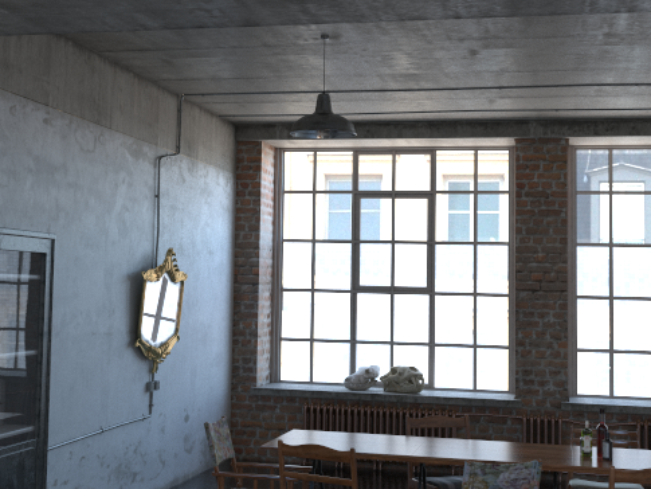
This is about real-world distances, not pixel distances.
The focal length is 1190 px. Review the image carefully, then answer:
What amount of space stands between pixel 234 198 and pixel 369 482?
3.65m

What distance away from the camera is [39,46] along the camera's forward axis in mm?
8571

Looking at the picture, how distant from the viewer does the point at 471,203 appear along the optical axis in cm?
1429

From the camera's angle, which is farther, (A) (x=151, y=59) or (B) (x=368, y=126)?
(B) (x=368, y=126)

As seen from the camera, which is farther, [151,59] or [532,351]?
[532,351]

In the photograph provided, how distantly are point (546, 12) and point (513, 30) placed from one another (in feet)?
8.62

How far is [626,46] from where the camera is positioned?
9.30m

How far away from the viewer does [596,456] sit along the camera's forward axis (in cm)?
842

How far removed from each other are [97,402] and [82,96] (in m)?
2.54

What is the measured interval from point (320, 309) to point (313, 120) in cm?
605

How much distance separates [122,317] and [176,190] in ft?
6.15

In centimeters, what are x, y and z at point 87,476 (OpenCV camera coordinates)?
(-193, 188, 966)

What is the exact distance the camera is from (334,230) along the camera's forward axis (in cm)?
1458

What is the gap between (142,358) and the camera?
10.9 meters

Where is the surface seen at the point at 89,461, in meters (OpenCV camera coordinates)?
(-1.93, 1.76, 9.68)

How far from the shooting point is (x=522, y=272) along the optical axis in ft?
43.9

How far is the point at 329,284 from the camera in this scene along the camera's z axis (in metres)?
14.6

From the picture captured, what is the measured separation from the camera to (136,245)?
10.7m

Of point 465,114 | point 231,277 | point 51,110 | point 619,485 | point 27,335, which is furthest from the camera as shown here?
point 231,277

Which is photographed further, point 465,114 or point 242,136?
point 242,136

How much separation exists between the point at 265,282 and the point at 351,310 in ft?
3.62

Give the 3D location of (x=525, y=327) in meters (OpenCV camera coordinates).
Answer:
(2.17, 0.89, 13.35)

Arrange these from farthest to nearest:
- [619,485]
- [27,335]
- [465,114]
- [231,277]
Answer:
1. [231,277]
2. [465,114]
3. [619,485]
4. [27,335]
